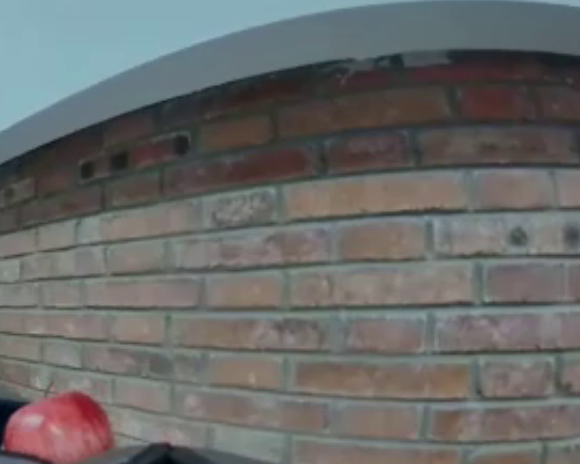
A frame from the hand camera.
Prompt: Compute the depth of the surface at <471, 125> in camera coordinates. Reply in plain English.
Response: Looks like 16.3 in.

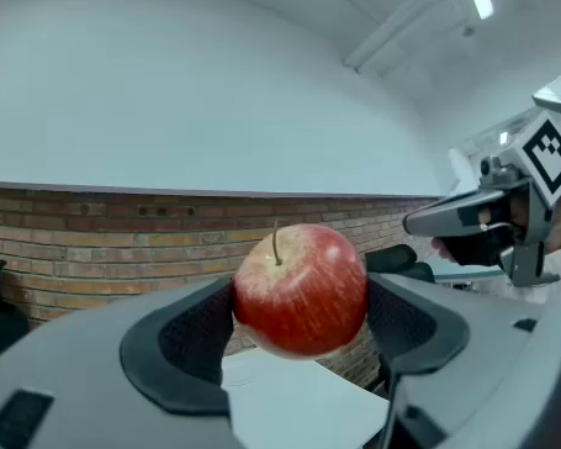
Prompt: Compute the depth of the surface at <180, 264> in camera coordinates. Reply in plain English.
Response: Looks like 27.1 in.

